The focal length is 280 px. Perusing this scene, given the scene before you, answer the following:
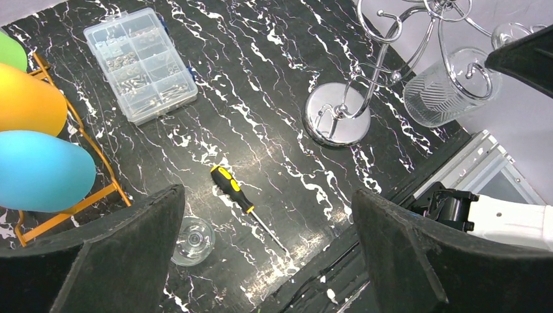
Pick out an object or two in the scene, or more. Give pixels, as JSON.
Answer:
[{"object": "clear plastic parts box", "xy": [140, 62]}]

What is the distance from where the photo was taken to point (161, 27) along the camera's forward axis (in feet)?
1.78

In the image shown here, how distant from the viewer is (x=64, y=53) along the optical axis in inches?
21.20

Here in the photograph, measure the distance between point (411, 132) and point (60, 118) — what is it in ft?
2.07

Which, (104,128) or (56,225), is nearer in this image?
(56,225)

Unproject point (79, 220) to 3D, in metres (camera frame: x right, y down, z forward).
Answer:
(-0.325, 0.104, 0.472)

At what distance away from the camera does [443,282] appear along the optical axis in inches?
2.81

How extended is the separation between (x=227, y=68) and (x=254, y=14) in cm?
15.3

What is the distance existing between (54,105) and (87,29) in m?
0.29

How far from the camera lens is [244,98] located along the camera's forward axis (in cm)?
57.7

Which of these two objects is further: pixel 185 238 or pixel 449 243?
pixel 185 238

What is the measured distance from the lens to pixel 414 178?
0.60 meters

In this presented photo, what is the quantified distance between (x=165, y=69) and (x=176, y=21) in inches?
5.66

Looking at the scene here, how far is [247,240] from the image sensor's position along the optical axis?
0.51 m

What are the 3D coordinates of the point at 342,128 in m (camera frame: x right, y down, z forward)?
(0.144, -0.063, 0.572)

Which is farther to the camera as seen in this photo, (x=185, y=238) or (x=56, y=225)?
(x=56, y=225)

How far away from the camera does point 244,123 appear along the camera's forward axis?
0.56 meters

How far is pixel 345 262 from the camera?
0.53 metres
